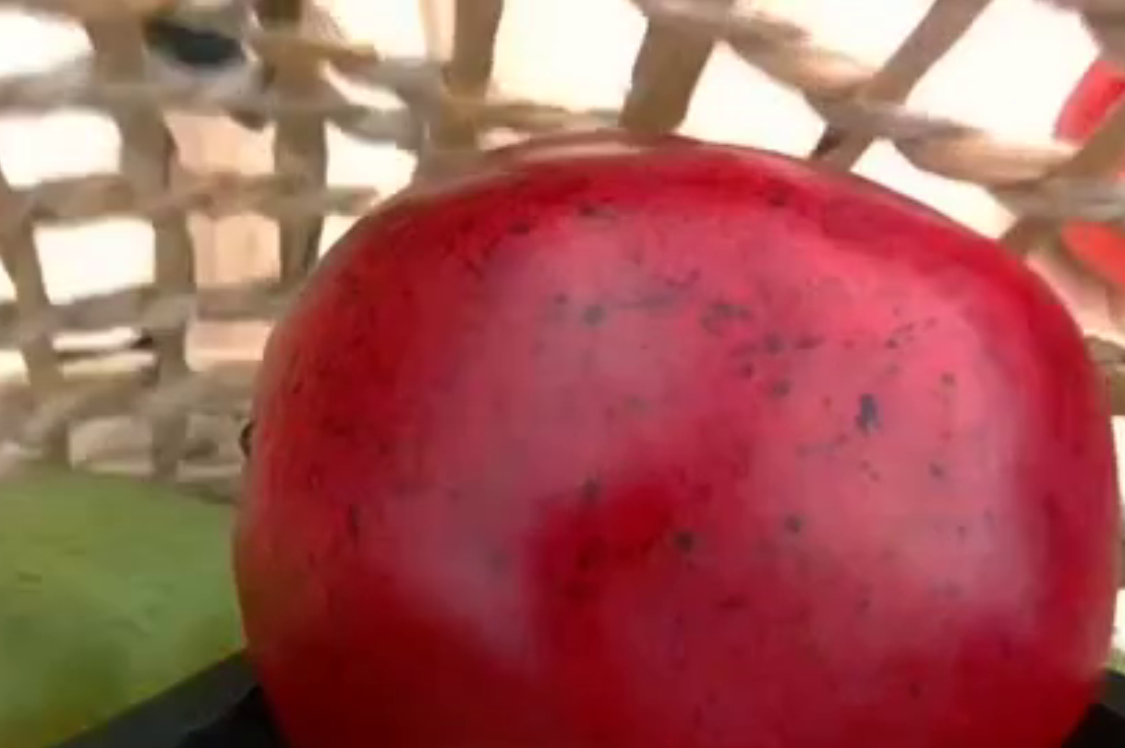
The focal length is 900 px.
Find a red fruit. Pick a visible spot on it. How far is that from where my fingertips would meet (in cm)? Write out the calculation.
Where the fingertips would meet: at (654, 651), depth ≈ 10.9 cm
Red fruit: at (674, 544), depth ≈ 6.5 cm
Forward = object depth - fingertip depth = 6.5 - 10.9 = -4.4 cm
Right of the fingertips ≈ -0.3 cm
Down from the fingertips ≈ -1.5 cm
Straight-line distance = sqrt(forward^2 + right^2 + down^2) = sqrt((-4.4)^2 + (-0.3)^2 + (-1.5)^2) = 4.7 cm
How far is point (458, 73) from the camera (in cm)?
13.4
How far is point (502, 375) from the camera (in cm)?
6.5
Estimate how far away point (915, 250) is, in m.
0.069
